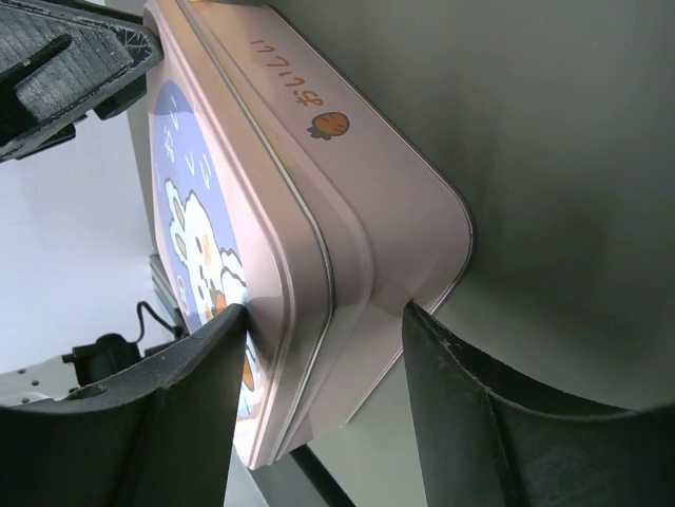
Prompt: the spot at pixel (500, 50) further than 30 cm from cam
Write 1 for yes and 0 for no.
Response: 0

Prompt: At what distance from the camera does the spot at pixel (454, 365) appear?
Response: 9.1 cm.

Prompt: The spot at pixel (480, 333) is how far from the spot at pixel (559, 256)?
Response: 4.2 cm.

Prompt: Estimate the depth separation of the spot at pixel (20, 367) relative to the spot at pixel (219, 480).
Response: 61.4 cm.

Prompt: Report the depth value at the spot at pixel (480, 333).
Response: 14.5 cm.

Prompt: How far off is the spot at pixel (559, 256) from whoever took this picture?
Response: 11.4 cm.

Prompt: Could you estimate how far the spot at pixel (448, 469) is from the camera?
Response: 9.0 cm.

